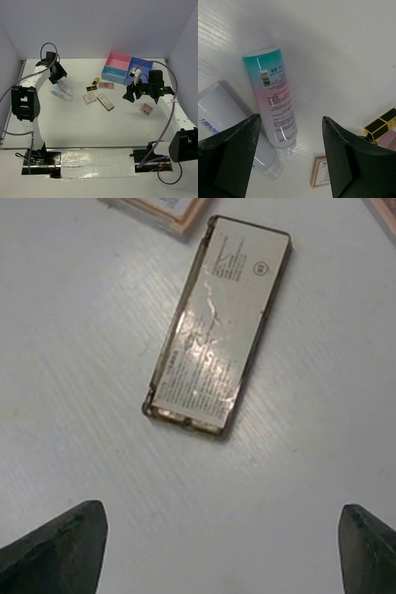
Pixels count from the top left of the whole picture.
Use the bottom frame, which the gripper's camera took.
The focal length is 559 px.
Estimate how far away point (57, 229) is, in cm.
35.8
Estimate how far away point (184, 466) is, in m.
0.328
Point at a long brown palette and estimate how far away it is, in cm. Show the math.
Pixel: (217, 322)
Edge pixels: (183, 423), (251, 223)
Size in the image = √((251 − 183)² + (423 − 223)²) = 211 px
Physical size ≈ 12.7 cm
Depth = focal length × physical size ÷ size in the image = 559 × 12.7 ÷ 211 = 33.6 cm
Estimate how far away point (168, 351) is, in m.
0.328
